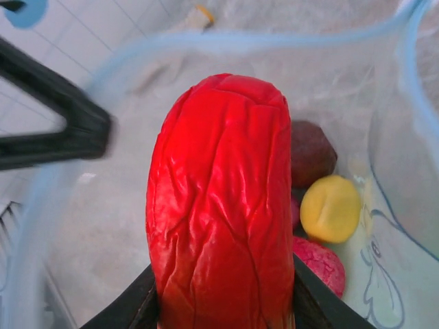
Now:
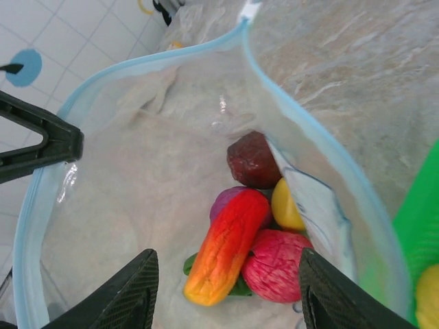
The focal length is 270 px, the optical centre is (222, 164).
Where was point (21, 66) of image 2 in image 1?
[23, 4]
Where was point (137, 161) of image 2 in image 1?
[143, 132]
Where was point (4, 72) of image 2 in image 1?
[2, 8]
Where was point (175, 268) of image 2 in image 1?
hidden
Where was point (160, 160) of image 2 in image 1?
hidden
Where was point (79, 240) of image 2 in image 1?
[70, 208]
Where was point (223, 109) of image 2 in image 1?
hidden
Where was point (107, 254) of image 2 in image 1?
[99, 229]
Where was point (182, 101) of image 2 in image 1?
[202, 74]
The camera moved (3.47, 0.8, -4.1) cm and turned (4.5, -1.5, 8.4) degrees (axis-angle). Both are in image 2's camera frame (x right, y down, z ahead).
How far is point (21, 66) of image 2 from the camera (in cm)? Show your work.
Match in image 1: (23, 4)
Lens distortion: small
Without the rotation = (23, 4) rotated by (-4.5, 1.5, -8.4) degrees = (22, 62)
Parallax in y = 62 − 66 = -4 px, too small to triangulate
Depth by eye ≈ 54.2 cm
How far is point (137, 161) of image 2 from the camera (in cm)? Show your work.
Match in image 1: (143, 132)
Lens distortion: small
Without the rotation = (143, 132) rotated by (-4.5, 1.5, -8.4) degrees = (149, 165)
Parallax in x = 149 − 137 = 12 px
Pixels from centre = 149 − 222 = -73 px
Depth = (focal length × move right − pixels from centre × move ahead) ÷ parallax = (270 × 3.47 − (-73) × (-4.1)) ÷ 12 = (936.9 − 299.3) ÷ 12 = 637.6 ÷ 12 = 53.1 cm
